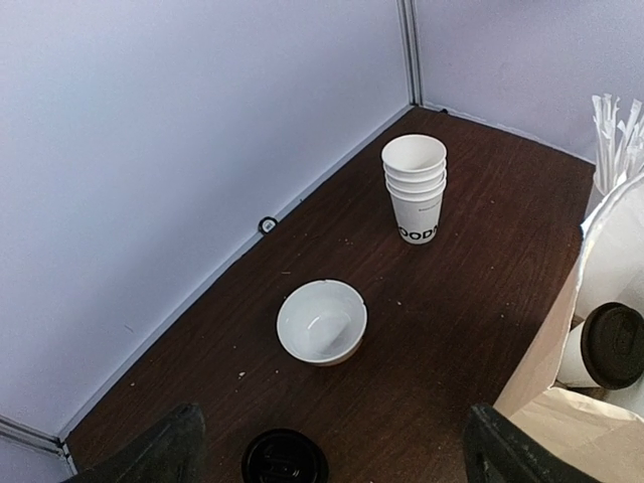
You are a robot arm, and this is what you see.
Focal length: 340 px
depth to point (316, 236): 60 cm.
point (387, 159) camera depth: 45 cm.
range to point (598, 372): 23 cm.
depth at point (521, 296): 44 cm.
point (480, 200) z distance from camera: 57 cm.
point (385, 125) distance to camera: 79 cm.
